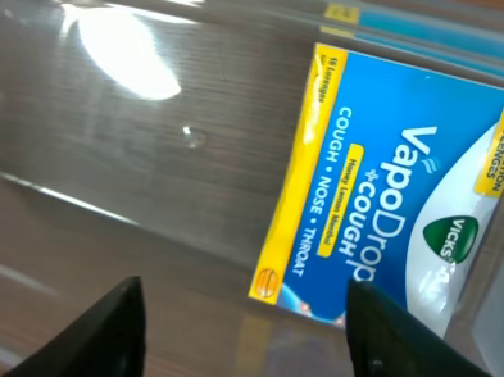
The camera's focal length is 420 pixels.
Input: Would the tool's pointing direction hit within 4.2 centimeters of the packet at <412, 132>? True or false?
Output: False
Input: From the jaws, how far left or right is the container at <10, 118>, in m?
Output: From here, 0.141 meters left.
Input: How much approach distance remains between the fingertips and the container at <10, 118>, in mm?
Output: 147 millimeters forward.
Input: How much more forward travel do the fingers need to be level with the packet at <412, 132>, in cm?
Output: The packet at <412, 132> is 6.8 centimeters ahead.
